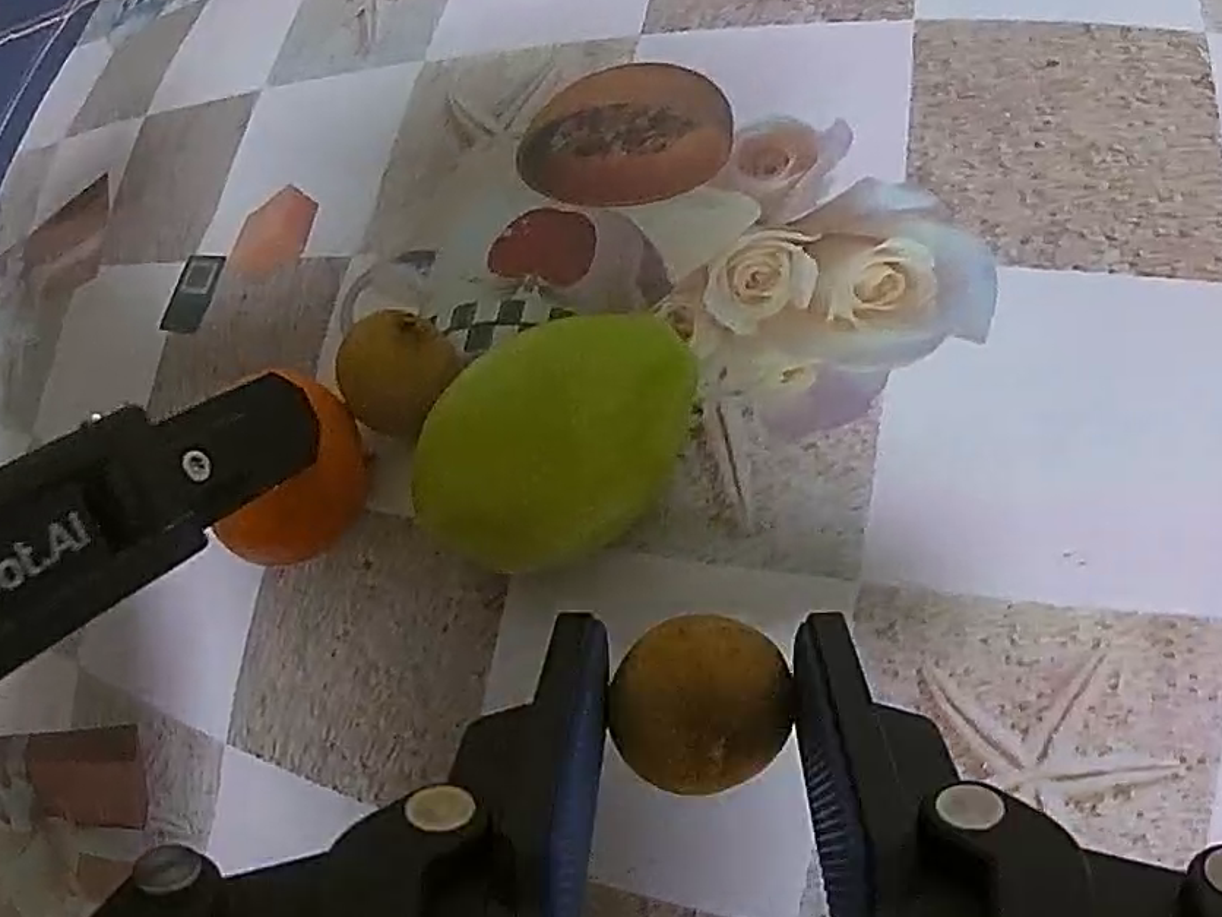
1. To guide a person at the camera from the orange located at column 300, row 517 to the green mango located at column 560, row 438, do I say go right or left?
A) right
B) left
A)
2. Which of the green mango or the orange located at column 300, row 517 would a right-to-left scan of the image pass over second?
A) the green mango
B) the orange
B)
